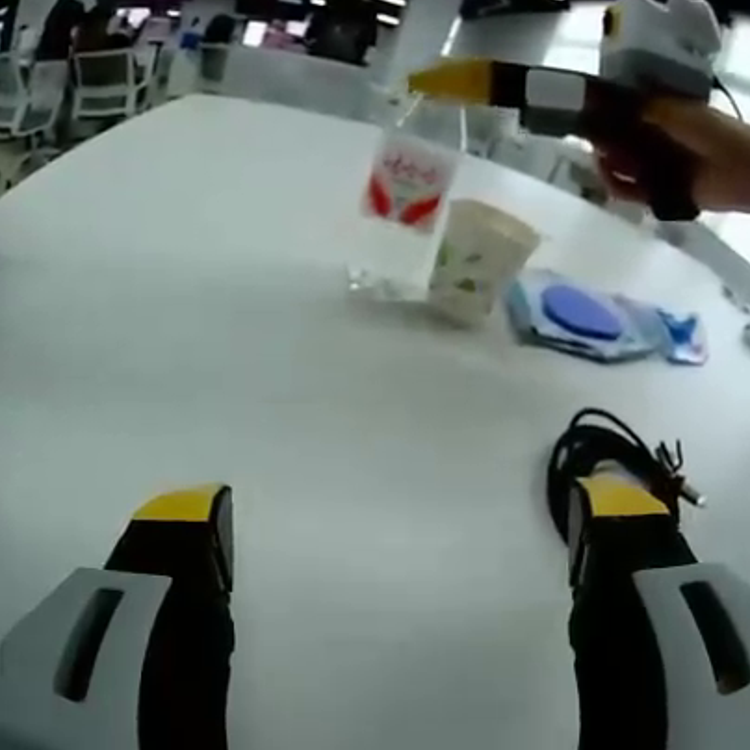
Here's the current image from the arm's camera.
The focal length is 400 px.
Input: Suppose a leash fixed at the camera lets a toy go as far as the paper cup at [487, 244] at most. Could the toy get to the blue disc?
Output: No
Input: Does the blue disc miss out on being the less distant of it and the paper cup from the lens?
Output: Yes
